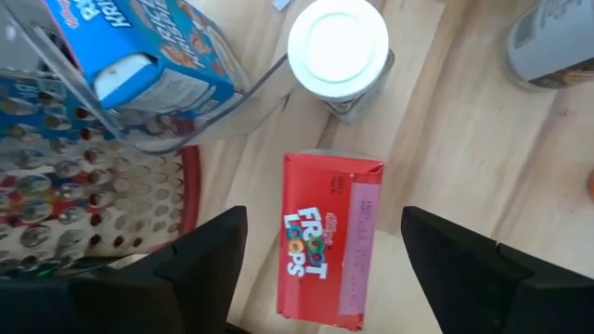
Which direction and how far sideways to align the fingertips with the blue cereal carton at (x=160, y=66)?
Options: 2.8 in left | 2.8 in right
2.8 in left

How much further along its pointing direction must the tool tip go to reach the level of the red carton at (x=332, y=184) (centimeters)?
1.6 cm

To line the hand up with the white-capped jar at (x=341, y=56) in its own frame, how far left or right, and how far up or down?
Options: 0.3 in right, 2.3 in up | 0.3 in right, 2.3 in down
0.3 in right, 2.3 in up

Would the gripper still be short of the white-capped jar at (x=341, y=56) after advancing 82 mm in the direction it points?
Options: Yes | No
No

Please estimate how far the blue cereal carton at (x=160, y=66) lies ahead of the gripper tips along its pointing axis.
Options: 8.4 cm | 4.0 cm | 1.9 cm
4.0 cm

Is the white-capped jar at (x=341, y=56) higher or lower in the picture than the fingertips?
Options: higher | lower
higher

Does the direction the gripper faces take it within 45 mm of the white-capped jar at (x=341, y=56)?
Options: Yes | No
No

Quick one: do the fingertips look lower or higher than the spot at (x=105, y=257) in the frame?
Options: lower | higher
higher

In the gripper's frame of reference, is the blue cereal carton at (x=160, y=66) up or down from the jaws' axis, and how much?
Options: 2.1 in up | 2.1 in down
2.1 in up

